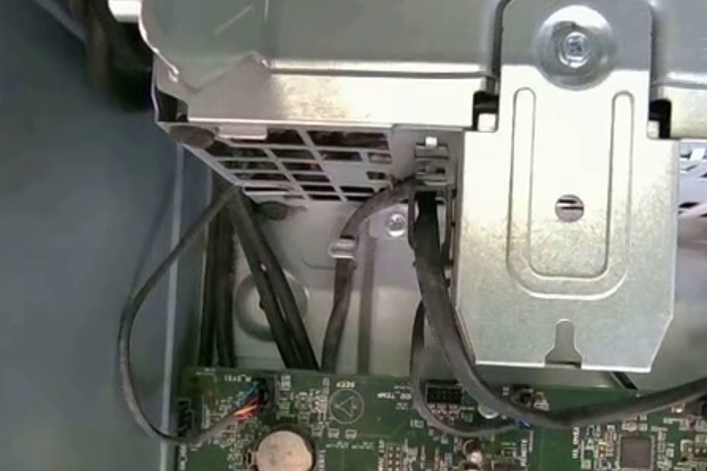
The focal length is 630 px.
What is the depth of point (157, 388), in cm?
21.0
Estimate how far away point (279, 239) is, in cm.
24.3
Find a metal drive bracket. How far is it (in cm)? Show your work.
Pixel: (567, 244)
Endpoints: (463, 176), (676, 185)
Size in the image = sqrt((676 - 463)^2 + (185 - 176)^2) = 213 px
Real size: about 4.7 cm
Depth = focal length * real size / size in the image = 630 * 4.7 / 213 = 13.9 cm
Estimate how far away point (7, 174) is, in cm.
13.3
